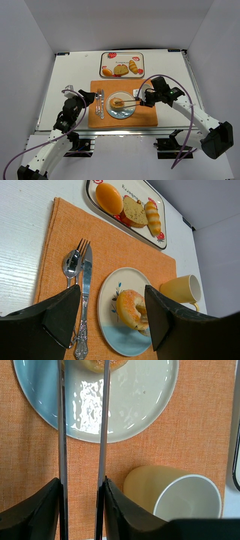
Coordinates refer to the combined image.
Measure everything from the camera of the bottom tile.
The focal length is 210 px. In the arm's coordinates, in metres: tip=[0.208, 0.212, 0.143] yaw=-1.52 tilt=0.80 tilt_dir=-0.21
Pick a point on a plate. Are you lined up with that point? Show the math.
Plate: pixel (146, 399)
Going straight down, the gripper lands at: (61, 461)
Offset right in the picture ≈ 0.112 m
Offset up in the picture ≈ 0.082 m
Picture right, in the arm's axes = (cos(yaw), sin(yaw)) = (cos(-1.52), sin(-1.52)) = (0.051, -0.999)
Picture up, in the arm's axes = (-sin(yaw), cos(yaw)) = (0.999, 0.051)
Move = offset right · picture right + offset up · picture up = 0.112 · (0.051, -0.999) + 0.082 · (0.999, 0.051) = (0.088, -0.108) m
Target = tip + move = (0.208, 0.212) + (0.088, -0.108) = (0.296, 0.104) m
Distance to move = √(0.088² + (-0.108)²) = 0.139 m
Lined up (within 0.02 m)? 0.139 ≥ 0.02, so no
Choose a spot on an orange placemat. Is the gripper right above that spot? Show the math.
Orange placemat: pixel (1, 462)
Going straight down, the gripper lands at: (61, 461)
Offset right in the picture ≈ -0.073 m
Offset up in the picture ≈ 0.002 m
Picture right, in the arm's axes = (cos(yaw), sin(yaw)) = (cos(-1.52), sin(-1.52)) = (0.051, -0.999)
Picture up, in the arm's axes = (-sin(yaw), cos(yaw)) = (0.999, 0.051)
Move = offset right · picture right + offset up · picture up = -0.073 · (0.051, -0.999) + 0.002 · (0.999, 0.051) = (-0.002, 0.073) m
Target = tip + move = (0.208, 0.212) + (-0.002, 0.073) = (0.206, 0.285) m
Distance to move = √((-0.002)² + 0.073²) = 0.073 m
Lined up (within 0.02 m)? 0.073 ≥ 0.02, so no
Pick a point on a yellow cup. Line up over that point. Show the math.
Yellow cup: pixel (175, 493)
Going straight down, the gripper lands at: (61, 461)
Offset right in the picture ≈ 0.122 m
Offset up in the picture ≈ -0.032 m
Picture right, in the arm's axes = (cos(yaw), sin(yaw)) = (cos(-1.52), sin(-1.52)) = (0.051, -0.999)
Picture up, in the arm's axes = (-sin(yaw), cos(yaw)) = (0.999, 0.051)
Move = offset right · picture right + offset up · picture up = 0.122 · (0.051, -0.999) + (-0.032) · (0.999, 0.051) = (-0.026, -0.124) m
Target = tip + move = (0.208, 0.212) + (-0.026, -0.124) = (0.182, 0.088) m
Distance to move = √((-0.026)² + (-0.124)²) = 0.127 m
Lined up before moving (within 0.02 m)? 0.127 ≥ 0.02, so no
